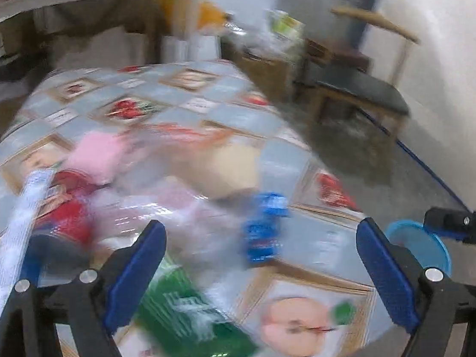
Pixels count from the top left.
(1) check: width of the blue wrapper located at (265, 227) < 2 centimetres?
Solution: No
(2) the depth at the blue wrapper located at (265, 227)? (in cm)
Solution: Approximately 26.5 centimetres.
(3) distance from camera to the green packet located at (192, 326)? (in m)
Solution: About 0.144 metres from the camera.
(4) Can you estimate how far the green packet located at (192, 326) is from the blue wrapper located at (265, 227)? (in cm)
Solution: It's about 13.7 centimetres.
